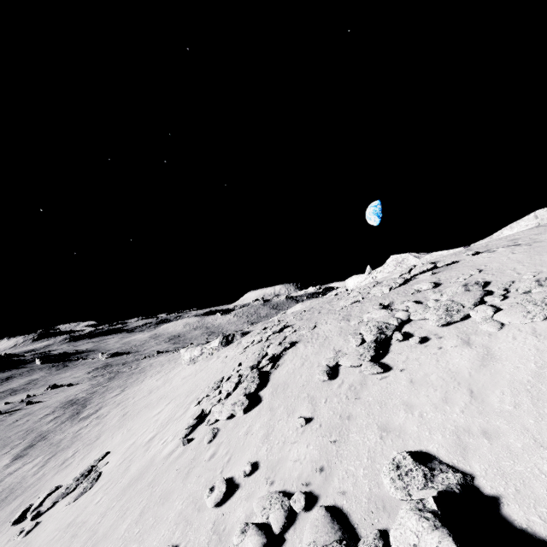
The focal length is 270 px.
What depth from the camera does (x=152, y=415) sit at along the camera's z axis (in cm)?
2255

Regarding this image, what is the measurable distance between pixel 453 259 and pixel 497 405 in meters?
14.8

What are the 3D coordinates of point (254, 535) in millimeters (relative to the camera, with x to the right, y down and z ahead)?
(-524, 7142, 7457)

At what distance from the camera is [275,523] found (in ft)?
25.1

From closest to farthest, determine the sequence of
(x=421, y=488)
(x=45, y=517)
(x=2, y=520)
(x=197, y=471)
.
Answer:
(x=421, y=488) → (x=197, y=471) → (x=45, y=517) → (x=2, y=520)

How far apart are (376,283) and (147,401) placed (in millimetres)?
26222

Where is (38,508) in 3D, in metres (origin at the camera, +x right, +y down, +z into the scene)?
(-13.79, 13.74, 16.02)

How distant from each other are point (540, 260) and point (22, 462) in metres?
42.1

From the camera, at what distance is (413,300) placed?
1605 centimetres

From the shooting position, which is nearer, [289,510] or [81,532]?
[289,510]

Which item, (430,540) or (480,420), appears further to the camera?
(480,420)

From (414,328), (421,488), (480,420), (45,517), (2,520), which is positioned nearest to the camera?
(421,488)

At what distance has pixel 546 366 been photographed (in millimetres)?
8156

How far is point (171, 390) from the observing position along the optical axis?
28.0 metres

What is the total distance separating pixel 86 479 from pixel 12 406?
49459mm

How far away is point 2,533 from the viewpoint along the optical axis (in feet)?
51.2

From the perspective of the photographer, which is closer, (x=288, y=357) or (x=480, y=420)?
(x=480, y=420)

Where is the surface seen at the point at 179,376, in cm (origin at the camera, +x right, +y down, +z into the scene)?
(-1152, 1267, 3366)

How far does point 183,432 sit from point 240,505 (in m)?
7.67

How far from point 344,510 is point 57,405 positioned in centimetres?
5051

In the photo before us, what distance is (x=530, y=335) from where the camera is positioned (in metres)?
9.42

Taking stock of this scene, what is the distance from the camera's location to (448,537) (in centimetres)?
515

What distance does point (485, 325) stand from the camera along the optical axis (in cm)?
1082
